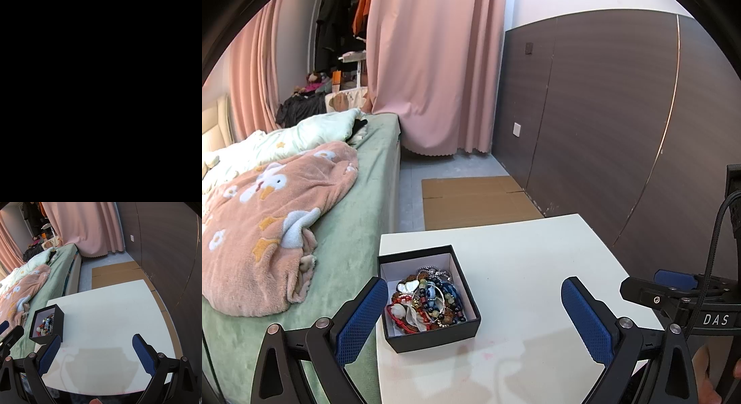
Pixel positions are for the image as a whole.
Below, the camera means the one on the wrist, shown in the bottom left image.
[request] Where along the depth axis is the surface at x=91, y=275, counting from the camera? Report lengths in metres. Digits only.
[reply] 1.279
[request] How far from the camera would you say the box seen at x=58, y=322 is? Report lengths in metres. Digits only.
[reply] 0.280
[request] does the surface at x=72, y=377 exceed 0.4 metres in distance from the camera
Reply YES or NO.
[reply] NO.
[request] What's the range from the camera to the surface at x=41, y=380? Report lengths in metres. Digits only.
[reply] 0.037
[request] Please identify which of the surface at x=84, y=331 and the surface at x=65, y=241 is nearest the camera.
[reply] surface at x=84, y=331
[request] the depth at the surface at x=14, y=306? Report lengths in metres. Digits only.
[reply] 0.351
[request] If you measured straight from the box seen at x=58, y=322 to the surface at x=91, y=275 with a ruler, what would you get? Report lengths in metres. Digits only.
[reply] 1.093
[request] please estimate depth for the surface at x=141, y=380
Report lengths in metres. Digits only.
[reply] 0.155
